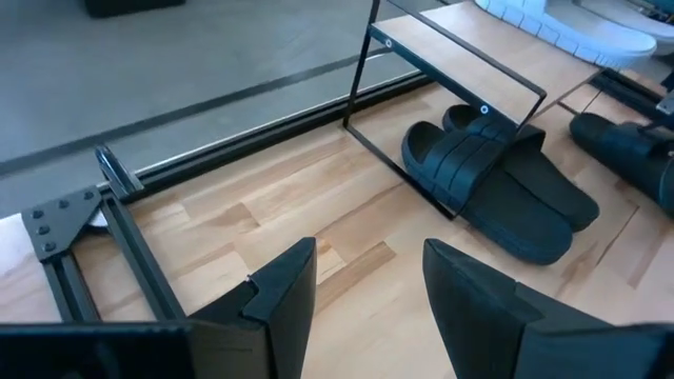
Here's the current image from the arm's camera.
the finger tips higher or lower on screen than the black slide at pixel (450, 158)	Lower.
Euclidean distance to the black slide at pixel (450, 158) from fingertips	12.8 in.
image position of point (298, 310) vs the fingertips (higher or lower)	Lower.
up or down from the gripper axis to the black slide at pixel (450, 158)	Down.
